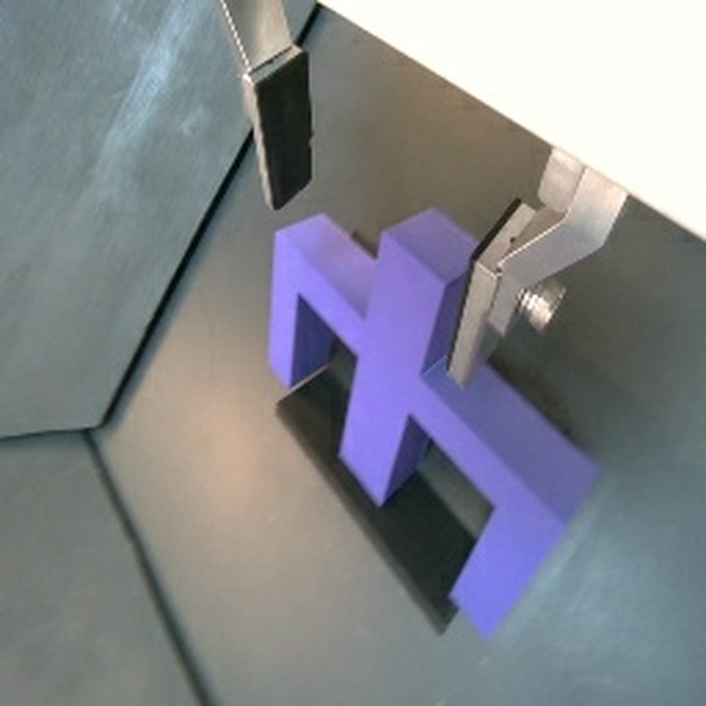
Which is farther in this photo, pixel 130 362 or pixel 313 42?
pixel 130 362

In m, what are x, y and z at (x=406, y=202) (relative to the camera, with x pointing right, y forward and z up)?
(0.038, 0.263, 0.069)

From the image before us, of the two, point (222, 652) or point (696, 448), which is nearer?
point (696, 448)

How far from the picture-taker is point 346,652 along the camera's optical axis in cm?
23.8

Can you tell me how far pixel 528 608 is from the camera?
20.2 centimetres

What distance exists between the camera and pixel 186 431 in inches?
12.39

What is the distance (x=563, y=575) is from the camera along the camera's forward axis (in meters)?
0.20

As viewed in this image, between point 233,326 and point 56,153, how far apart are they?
15.7 cm

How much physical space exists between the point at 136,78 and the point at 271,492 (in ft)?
0.78

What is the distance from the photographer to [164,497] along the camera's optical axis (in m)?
0.32

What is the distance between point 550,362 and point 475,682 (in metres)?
0.12

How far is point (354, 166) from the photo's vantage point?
283 millimetres

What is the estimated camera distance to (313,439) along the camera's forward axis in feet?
0.74

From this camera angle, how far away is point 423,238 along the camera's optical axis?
0.16m

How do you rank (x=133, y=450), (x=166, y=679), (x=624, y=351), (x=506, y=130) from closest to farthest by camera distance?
(x=624, y=351) → (x=506, y=130) → (x=166, y=679) → (x=133, y=450)

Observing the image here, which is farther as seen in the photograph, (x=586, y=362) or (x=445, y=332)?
(x=586, y=362)

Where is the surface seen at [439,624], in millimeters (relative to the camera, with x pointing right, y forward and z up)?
(41, 184, -88)

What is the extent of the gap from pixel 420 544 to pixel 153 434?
224mm

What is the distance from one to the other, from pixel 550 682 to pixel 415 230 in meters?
0.17

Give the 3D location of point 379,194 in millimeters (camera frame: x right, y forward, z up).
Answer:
(21, 272, 75)

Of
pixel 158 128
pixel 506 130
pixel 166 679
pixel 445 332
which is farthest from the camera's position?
pixel 158 128

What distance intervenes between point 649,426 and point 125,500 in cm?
34.4

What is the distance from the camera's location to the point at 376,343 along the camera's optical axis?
0.18 m
